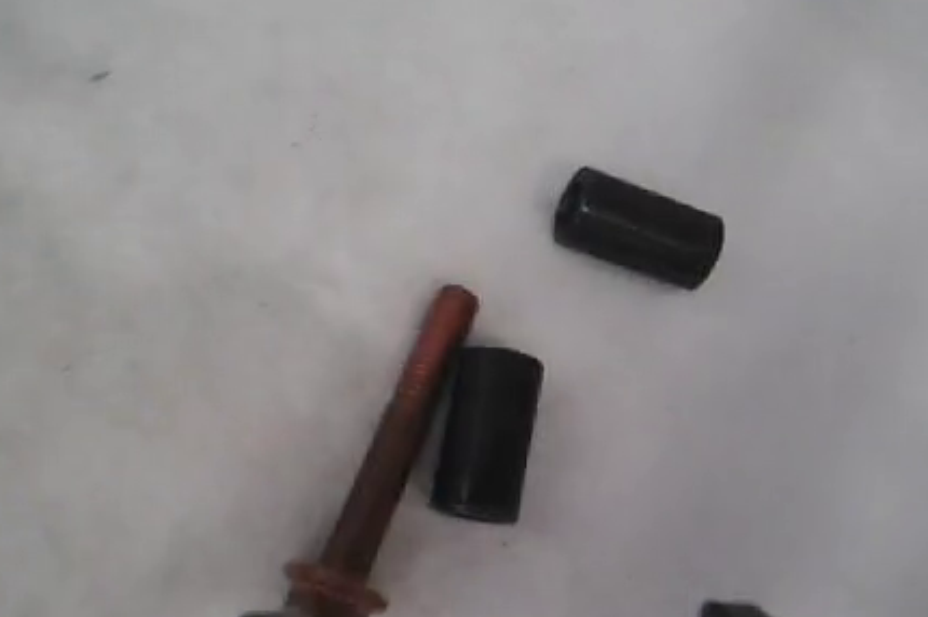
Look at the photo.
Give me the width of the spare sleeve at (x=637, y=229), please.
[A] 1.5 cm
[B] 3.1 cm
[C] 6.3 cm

A

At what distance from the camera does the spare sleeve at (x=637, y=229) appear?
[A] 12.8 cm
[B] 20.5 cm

B

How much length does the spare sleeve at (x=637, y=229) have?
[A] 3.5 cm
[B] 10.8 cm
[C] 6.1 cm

A

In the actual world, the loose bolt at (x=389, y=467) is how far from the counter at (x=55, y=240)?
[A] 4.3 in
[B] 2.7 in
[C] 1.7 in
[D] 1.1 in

B

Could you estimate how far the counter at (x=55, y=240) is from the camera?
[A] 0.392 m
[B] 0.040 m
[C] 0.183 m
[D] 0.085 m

C

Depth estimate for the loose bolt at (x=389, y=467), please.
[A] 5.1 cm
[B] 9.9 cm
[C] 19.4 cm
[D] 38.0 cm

C

